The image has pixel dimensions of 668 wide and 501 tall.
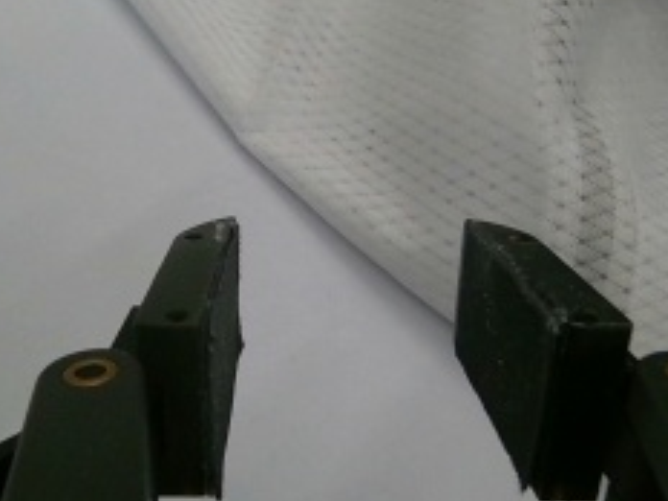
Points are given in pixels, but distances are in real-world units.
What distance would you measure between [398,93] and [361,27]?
35 millimetres

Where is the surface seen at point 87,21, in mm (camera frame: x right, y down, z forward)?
(-94, -87, 233)

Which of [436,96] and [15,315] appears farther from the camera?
[436,96]

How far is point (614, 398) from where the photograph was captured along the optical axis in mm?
79

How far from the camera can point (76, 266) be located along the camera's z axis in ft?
0.611

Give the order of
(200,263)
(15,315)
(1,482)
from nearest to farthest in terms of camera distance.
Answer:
(1,482)
(200,263)
(15,315)

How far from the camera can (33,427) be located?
0.204ft

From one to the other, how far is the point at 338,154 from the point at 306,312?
63mm

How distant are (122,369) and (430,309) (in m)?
0.169

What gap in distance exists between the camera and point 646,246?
0.672ft

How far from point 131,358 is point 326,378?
0.131m

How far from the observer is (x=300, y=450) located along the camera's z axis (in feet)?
0.610

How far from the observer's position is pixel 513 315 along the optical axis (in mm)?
89

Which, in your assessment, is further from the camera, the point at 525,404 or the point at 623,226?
the point at 623,226

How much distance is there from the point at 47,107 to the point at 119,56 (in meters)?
0.037

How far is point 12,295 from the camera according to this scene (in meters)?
0.175

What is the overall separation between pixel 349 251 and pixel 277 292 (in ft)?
0.110

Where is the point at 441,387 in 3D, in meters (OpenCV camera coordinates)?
(0.036, 0.047, 0.216)

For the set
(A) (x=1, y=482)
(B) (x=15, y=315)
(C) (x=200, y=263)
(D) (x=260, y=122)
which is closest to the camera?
(A) (x=1, y=482)

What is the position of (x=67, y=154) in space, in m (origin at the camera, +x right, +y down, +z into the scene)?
(-0.089, -0.032, 0.203)

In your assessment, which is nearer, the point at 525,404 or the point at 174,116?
the point at 525,404

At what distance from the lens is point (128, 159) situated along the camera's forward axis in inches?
8.30

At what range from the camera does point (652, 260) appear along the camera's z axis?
8.07 inches
